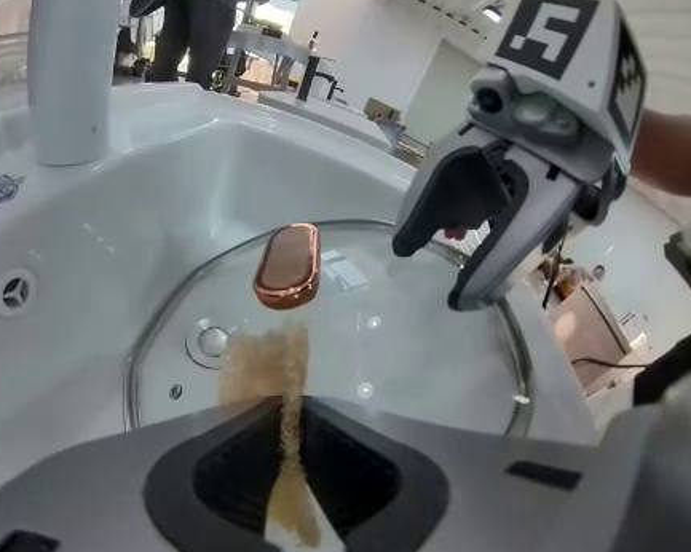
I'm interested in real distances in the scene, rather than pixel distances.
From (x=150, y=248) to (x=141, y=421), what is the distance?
14.7cm

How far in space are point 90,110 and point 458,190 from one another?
25.6 centimetres

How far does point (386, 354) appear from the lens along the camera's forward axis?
0.950 ft

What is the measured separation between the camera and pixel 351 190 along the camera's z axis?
11.95 inches

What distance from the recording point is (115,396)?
117 millimetres

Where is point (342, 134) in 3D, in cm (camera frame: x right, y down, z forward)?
(0.3, -20.3, 31.9)

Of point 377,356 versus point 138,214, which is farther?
point 377,356

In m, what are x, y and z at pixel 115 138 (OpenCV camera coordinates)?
(-0.164, -0.107, 0.109)

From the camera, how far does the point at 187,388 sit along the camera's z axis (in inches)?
6.63

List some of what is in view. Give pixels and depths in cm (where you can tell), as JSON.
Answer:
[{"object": "white faucet", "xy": [71, 59]}, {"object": "lid", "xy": [420, 346]}, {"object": "handle", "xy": [289, 267], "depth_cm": 12.6}]

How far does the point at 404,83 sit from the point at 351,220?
450.6 centimetres

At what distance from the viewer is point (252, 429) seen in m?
0.071

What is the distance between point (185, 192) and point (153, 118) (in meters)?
0.081

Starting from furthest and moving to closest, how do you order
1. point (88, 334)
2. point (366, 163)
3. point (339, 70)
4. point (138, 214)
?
1. point (339, 70)
2. point (366, 163)
3. point (138, 214)
4. point (88, 334)

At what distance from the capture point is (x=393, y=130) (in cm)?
351.5

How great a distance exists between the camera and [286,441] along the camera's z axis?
92 millimetres

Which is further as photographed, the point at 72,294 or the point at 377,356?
the point at 377,356

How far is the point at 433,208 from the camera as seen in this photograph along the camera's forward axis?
18.1 cm
